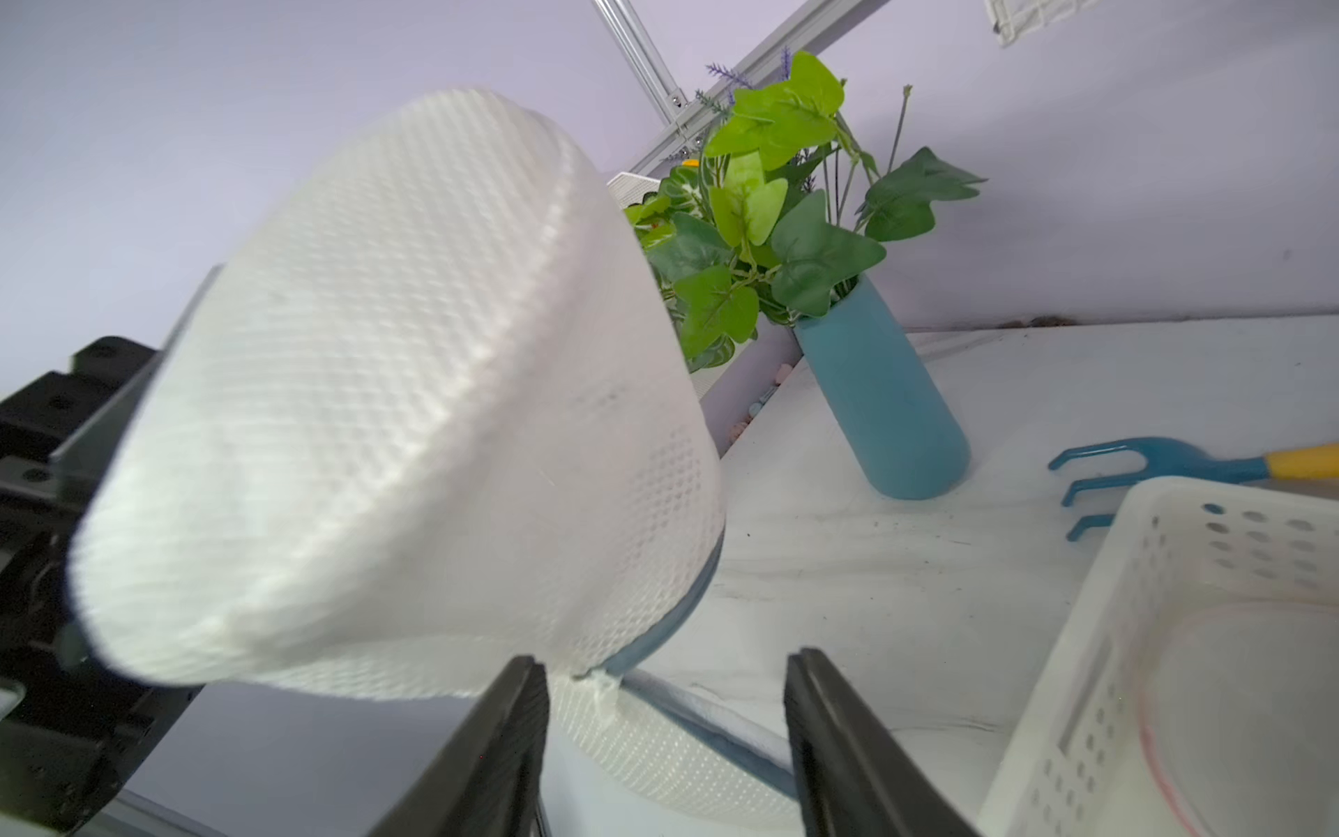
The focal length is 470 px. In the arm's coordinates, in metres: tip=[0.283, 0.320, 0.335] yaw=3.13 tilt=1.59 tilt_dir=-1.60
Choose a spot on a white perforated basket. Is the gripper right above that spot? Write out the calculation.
White perforated basket: at (1206, 545)
Going straight down, the gripper lands: below the image
Gap right in the image ≈ 0.205 m
Gap up in the image ≈ 0.157 m
Image right, in the arm's axes = (cos(yaw), sin(yaw)) = (cos(3.13), sin(3.13)) = (-1.000, 0.012)
Image up, in the arm's axes = (-sin(yaw), cos(yaw)) = (-0.012, -1.000)
Move = gap right × image right + gap up × image up = 0.205 × (-1.000, 0.012) + 0.157 × (-0.012, -1.000) = (-0.207, -0.155) m
Target = tip + move = (0.283, 0.320) + (-0.207, -0.155) = (0.076, 0.165) m
Length of the move = √((-0.207)² + (-0.155)²) = 0.259 m
Lined up (within 0.02 m)? 0.259 ≥ 0.02, so no
